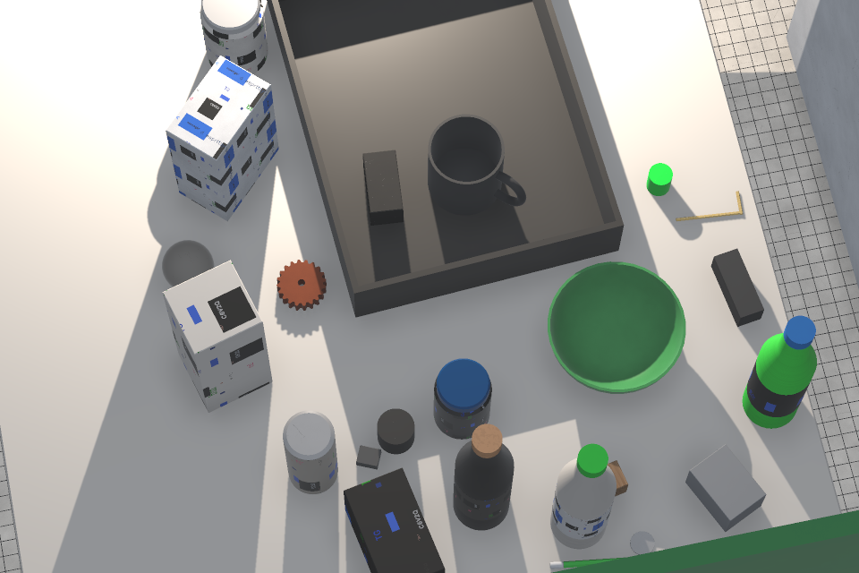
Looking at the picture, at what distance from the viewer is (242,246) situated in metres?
2.786

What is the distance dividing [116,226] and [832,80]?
1.318m

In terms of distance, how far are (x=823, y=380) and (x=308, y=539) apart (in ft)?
4.193

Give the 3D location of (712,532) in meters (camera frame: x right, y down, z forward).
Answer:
(0.300, 0.260, 2.675)

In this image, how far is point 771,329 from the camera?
9.042ft

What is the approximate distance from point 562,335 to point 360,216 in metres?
0.265

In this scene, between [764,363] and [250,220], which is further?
[250,220]

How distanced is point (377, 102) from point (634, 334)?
395 mm

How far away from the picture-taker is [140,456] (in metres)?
2.701

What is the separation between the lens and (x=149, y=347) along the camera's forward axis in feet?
9.003

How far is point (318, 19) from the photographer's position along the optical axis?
2.882 meters

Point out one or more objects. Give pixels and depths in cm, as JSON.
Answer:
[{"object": "ball", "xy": [185, 261], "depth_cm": 271.9}, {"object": "can", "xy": [310, 451], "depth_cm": 256.4}]

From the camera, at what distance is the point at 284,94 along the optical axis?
9.357 ft

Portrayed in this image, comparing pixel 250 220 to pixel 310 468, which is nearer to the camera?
pixel 310 468

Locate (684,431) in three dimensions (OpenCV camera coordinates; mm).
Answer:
(274, 156, 2714)

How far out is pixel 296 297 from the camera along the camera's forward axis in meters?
2.749

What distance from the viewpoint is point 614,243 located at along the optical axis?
276.4 cm

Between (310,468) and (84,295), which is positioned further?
(84,295)
